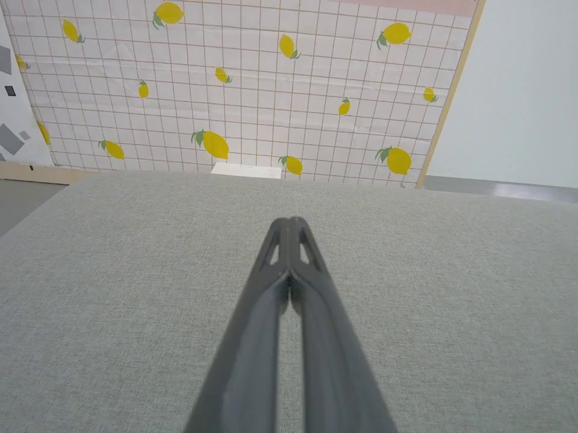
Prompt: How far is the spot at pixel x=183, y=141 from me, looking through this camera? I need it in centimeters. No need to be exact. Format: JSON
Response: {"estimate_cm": 92}

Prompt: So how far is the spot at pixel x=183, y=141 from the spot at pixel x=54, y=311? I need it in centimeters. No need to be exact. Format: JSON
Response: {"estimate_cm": 78}

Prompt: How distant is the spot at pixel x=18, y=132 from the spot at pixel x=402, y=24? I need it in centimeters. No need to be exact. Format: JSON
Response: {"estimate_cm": 122}

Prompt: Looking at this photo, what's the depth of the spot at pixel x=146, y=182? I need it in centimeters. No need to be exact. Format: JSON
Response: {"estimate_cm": 42}

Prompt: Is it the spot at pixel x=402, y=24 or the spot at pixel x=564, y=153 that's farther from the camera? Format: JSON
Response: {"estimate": "spot at pixel x=564, y=153"}

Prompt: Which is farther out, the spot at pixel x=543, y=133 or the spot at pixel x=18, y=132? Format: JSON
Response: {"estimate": "spot at pixel x=543, y=133"}

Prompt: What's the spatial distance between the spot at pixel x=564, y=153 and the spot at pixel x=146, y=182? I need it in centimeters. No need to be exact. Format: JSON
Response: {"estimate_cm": 145}

